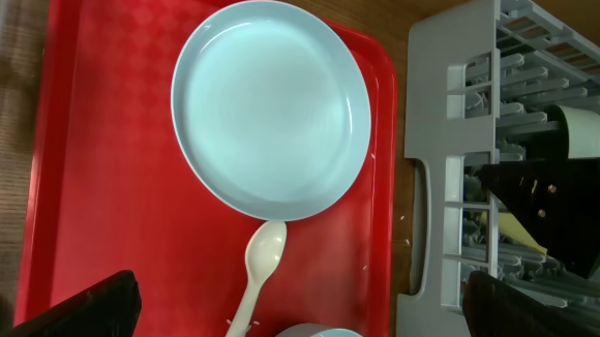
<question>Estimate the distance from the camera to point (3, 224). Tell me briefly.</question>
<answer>Roughly 20.7 centimeters from the viewpoint.</answer>
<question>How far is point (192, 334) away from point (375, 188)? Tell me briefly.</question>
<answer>~21.6 centimeters</answer>
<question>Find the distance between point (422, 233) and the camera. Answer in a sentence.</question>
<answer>It's about 37.9 centimeters away.</answer>
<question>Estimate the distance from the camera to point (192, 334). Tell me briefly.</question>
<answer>Roughly 25.8 centimeters.</answer>
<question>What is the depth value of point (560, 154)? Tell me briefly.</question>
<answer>Depth: 38.1 centimeters.</answer>
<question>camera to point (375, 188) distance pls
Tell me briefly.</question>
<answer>Looks like 35.4 centimeters.</answer>
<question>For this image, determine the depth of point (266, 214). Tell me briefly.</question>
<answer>About 27.4 centimeters from the camera.</answer>
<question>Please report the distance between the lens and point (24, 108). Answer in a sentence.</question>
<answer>That's 21.4 centimeters.</answer>
